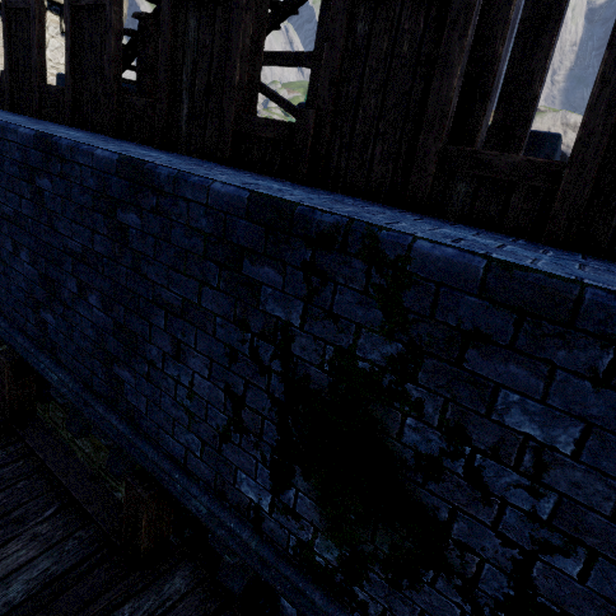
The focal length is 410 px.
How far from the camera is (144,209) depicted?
324 cm

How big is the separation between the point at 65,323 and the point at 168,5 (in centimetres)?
343

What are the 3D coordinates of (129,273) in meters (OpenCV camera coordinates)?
(-1.53, -0.32, 3.56)

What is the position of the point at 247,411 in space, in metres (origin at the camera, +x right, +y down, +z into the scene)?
(-0.43, 0.72, 3.03)

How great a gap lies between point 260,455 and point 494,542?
5.18 feet

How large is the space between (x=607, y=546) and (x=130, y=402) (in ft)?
12.1

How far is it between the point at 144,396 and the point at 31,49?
17.9ft

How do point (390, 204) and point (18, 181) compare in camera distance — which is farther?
point (18, 181)

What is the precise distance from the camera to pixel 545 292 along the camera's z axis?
1.70 meters

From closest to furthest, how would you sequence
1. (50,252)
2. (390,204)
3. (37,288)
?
(390,204), (50,252), (37,288)

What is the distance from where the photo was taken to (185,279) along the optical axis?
3.13m

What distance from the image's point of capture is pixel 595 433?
172 cm

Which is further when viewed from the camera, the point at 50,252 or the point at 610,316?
the point at 50,252

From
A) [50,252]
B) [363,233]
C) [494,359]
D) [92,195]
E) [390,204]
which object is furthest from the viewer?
[50,252]

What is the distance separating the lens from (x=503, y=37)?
8.99ft

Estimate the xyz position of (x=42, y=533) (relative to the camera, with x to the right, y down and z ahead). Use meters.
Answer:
(-2.79, 2.35, 4.68)

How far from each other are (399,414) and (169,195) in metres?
2.22

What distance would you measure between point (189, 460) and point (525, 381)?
9.22ft

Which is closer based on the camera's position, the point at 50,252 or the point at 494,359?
the point at 494,359

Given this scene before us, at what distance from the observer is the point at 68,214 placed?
157 inches

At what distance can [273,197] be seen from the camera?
2.50 meters

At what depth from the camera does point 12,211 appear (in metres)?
4.73

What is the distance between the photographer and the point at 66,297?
4.34m
